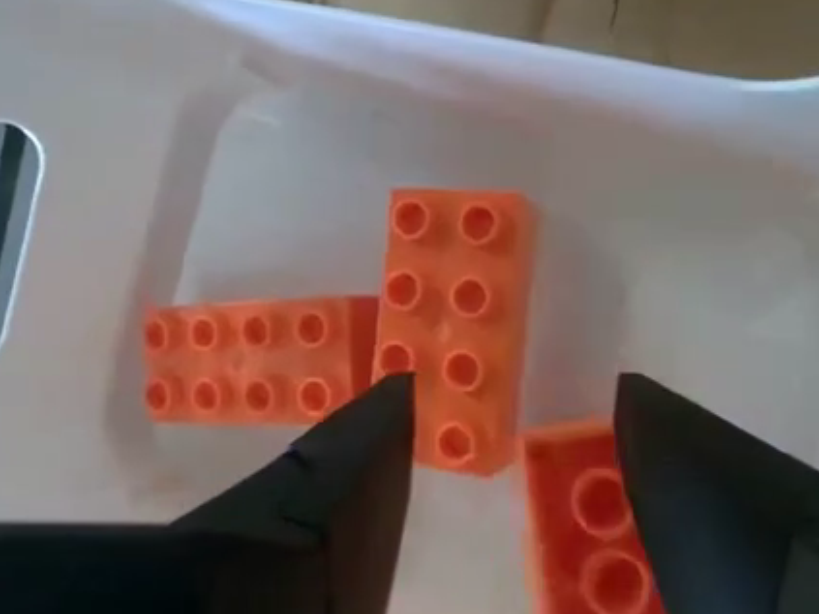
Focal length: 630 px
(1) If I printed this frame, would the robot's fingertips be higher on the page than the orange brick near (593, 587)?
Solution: yes
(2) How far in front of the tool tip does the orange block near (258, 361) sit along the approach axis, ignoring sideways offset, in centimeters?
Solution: about 4.3cm
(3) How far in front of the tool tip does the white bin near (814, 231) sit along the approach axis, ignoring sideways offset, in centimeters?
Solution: about 3.7cm
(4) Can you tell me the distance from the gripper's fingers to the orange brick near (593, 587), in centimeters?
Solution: about 4.3cm
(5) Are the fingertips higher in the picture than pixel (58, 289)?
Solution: no
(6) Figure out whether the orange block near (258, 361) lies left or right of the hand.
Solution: left
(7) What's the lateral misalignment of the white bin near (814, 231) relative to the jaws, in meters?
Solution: 0.065m right
